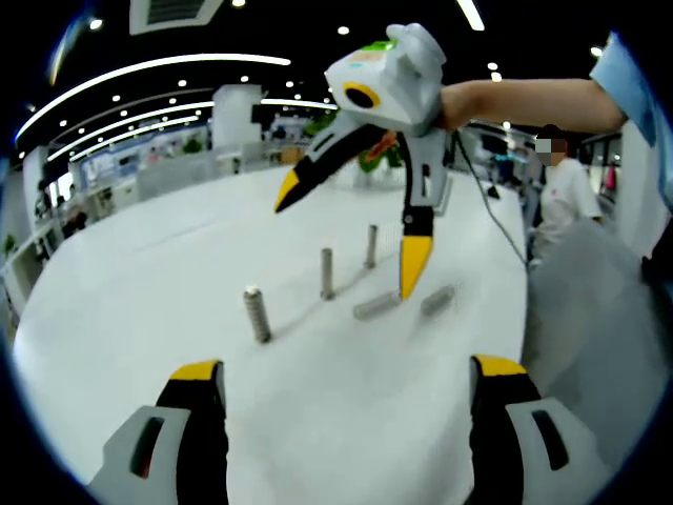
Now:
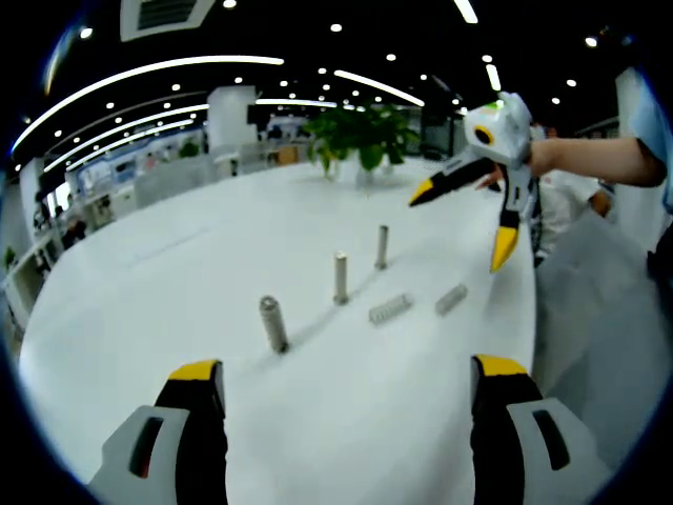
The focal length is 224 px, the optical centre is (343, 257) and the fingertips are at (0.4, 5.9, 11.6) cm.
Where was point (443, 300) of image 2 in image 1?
[429, 299]
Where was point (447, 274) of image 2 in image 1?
[436, 274]
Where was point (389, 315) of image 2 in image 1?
[375, 311]
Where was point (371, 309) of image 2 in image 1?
[357, 306]
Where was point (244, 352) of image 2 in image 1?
[231, 345]
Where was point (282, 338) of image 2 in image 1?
[265, 328]
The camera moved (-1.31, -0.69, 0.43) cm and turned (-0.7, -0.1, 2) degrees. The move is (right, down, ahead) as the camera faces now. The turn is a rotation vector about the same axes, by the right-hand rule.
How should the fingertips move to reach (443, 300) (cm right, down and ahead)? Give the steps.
Match in image 1: (429, 299)
Lens distortion: too large to triangulate
Estimated depth ≈ 22.1 cm
Right of the camera ≈ 10.7 cm
Down from the camera ≈ 4.6 cm
Offset = (right, down, depth) − fingertips = (10.7, 4.6, 22.1) − (0.4, 5.9, 11.6) = (10.3, -1.3, 10.5) cm
Is that point where the fingertips would close? no
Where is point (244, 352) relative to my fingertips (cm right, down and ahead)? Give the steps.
Match in image 1: (231, 345)
Lens distortion: too large to triangulate
Estimated depth ≈ 17.6 cm
Right of the camera ≈ -9.0 cm
Down from the camera ≈ 8.6 cm
Offset = (right, down, depth) − fingertips = (-9.0, 8.6, 17.6) − (0.4, 5.9, 11.6) = (-9.4, 2.7, 6.0) cm
Is that point where the fingertips would close? no
